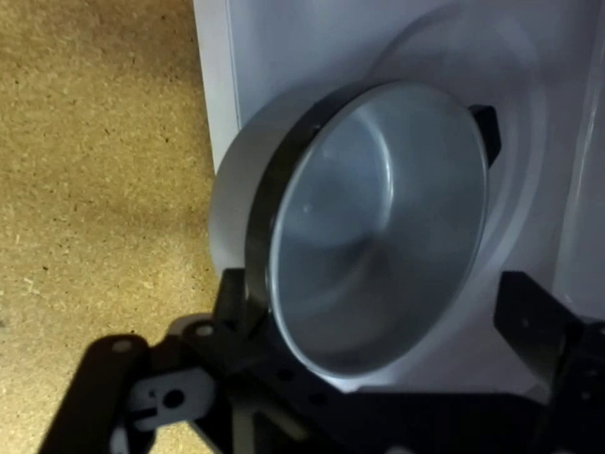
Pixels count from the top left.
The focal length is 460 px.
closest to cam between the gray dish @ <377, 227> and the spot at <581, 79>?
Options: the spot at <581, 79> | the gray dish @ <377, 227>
the gray dish @ <377, 227>

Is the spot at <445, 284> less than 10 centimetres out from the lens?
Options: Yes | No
No

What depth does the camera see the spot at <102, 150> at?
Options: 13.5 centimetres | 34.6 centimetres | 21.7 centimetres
21.7 centimetres

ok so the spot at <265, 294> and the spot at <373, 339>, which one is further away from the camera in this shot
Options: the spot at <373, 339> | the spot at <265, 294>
the spot at <373, 339>

